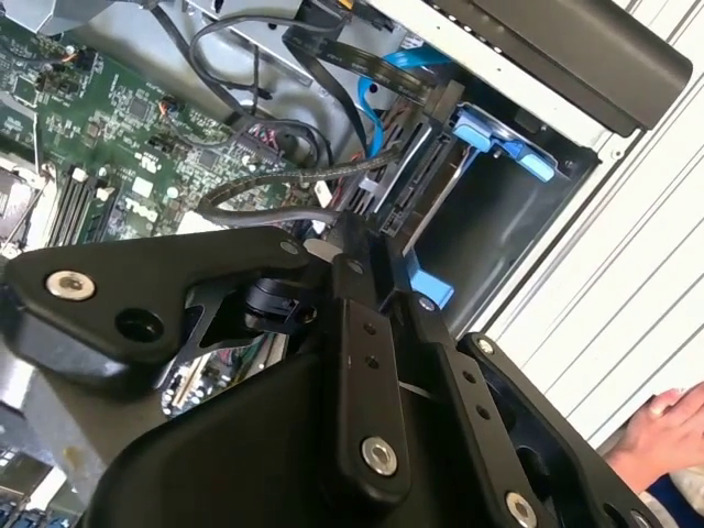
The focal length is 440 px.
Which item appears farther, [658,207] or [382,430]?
[658,207]

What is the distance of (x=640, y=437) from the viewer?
0.595 m

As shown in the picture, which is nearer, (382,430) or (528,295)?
(382,430)

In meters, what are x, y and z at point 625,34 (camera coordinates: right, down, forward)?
(0.105, -0.087, 0.164)

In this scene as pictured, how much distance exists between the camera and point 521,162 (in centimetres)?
18.9

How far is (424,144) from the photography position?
0.649 ft

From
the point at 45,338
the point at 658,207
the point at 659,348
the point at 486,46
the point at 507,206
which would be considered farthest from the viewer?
the point at 659,348

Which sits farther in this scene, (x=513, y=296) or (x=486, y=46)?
(x=513, y=296)

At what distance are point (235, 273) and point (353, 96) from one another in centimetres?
16.9

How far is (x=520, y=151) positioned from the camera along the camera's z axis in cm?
19.2

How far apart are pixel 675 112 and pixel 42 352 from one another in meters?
0.411

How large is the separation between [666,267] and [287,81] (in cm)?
35.1

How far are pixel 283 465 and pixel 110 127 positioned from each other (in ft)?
1.094

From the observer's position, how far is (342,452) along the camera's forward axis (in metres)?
0.063

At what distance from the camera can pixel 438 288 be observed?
0.709 ft

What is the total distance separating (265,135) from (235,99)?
3.2cm

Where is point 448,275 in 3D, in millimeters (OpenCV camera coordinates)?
(60, 8, 269)

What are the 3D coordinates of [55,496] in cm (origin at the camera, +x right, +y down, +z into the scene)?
(-22.2, 17.6, 32.4)

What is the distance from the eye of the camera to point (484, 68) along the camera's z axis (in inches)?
6.54

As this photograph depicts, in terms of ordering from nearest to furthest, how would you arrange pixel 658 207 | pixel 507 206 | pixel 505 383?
pixel 505 383
pixel 507 206
pixel 658 207

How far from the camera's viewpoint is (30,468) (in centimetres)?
32.6

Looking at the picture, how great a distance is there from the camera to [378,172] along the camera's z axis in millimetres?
247

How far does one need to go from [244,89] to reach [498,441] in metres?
0.304
